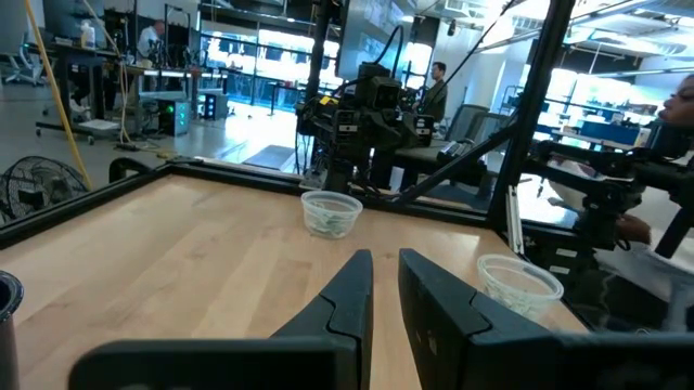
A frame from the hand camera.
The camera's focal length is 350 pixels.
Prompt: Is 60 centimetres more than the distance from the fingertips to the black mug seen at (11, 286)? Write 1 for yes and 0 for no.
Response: 1

